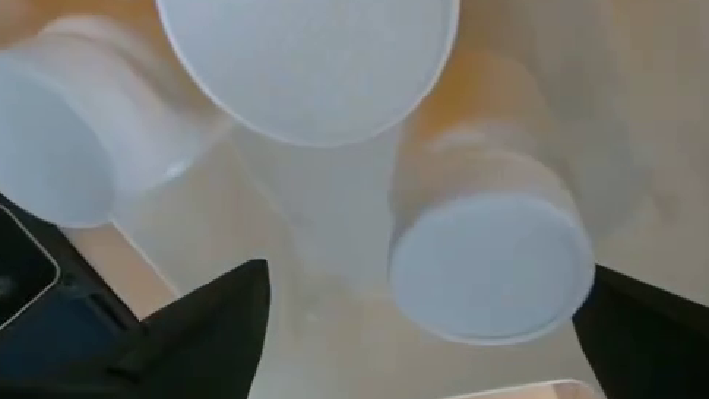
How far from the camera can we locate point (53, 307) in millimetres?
222

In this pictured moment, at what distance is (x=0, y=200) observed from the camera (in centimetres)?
20.2

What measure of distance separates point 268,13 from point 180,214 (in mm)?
142

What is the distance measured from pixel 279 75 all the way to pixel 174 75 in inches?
1.42

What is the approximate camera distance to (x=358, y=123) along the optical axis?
0.078 m

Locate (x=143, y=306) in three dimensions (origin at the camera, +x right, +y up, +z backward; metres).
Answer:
(-0.103, -0.052, -0.236)

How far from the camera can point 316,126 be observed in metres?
0.079

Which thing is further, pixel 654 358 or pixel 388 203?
pixel 388 203

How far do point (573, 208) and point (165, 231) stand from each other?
0.565ft

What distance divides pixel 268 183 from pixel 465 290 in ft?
0.354

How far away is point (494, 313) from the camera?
0.286 ft

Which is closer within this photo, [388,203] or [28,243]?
[388,203]

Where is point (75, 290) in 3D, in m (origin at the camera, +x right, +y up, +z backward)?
(-0.132, -0.043, -0.229)

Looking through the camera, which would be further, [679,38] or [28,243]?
[28,243]

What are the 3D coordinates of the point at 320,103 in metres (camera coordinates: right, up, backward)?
(-0.005, 0.016, -0.077)

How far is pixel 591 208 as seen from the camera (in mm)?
155

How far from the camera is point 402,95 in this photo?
7.5 centimetres

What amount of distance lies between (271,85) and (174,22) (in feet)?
0.056

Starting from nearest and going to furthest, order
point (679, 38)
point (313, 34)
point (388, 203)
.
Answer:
point (313, 34), point (679, 38), point (388, 203)

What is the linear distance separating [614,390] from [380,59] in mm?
75

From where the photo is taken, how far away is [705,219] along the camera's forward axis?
14.8 cm

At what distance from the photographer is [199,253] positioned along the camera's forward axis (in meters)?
0.207

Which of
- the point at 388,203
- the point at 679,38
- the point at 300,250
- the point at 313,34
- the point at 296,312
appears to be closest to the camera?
the point at 313,34
